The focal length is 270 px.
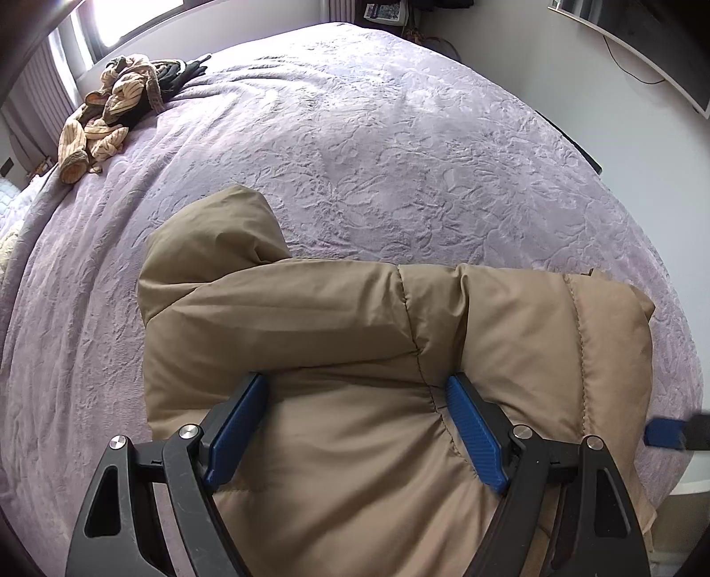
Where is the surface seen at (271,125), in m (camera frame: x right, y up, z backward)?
(-0.137, 0.284, -0.356)

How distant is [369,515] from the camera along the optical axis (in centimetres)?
8.8

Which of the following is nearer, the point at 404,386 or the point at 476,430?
the point at 476,430

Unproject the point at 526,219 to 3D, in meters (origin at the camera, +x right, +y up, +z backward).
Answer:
(0.200, 0.099, -0.268)

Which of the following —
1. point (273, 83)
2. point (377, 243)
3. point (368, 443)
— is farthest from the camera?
point (273, 83)

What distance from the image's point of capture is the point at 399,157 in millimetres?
302

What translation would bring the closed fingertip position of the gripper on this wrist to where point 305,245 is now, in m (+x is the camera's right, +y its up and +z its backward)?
(-0.049, 0.090, -0.123)

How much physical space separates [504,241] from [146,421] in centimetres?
41.1

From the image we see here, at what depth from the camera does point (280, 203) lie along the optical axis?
0.279 metres

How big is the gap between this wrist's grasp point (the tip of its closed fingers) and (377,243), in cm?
15.2

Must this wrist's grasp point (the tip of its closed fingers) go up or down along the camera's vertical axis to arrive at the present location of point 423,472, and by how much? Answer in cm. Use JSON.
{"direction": "down", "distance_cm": 3.8}

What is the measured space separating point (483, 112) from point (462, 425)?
1.663 ft

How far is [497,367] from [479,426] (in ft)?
0.141

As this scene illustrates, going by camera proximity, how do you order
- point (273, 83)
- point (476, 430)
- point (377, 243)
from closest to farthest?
point (476, 430) → point (377, 243) → point (273, 83)

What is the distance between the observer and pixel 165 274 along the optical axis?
143mm

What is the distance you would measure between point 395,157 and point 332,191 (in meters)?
0.097

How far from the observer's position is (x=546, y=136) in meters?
0.332

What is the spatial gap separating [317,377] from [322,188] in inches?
8.82

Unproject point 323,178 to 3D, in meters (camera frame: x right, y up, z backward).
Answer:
(-0.039, 0.141, -0.287)

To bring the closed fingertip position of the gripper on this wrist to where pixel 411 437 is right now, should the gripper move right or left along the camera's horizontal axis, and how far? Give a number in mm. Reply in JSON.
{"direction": "right", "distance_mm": 24}

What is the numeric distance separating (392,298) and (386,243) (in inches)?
5.46

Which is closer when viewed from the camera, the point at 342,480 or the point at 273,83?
the point at 342,480

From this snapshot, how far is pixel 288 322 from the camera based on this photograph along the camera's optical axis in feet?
0.383

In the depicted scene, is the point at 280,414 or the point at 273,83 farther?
the point at 273,83

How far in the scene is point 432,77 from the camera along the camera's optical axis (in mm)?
425

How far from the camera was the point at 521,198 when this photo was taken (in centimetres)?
28.3

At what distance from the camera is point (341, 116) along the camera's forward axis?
35.4cm
